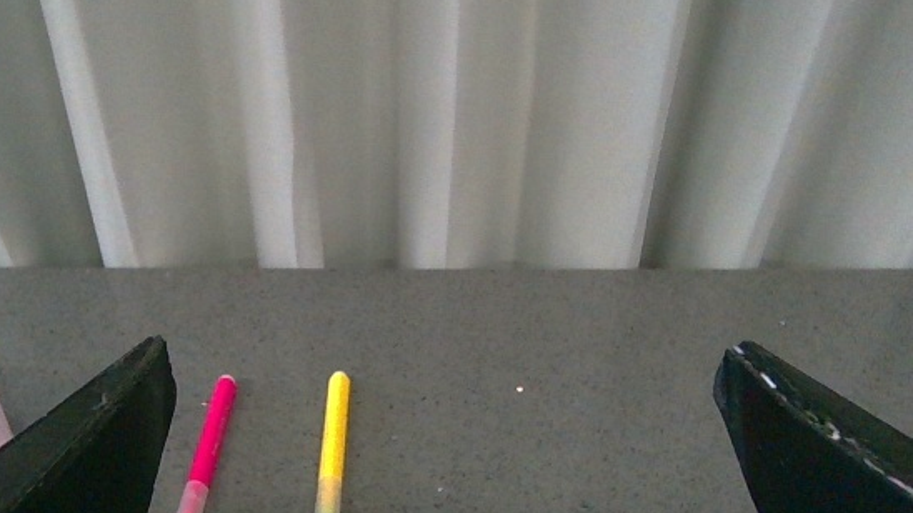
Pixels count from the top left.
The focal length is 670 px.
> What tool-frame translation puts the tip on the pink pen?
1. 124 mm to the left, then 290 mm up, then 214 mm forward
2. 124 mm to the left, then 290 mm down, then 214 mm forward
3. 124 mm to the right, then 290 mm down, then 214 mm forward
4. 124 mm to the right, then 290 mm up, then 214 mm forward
2.
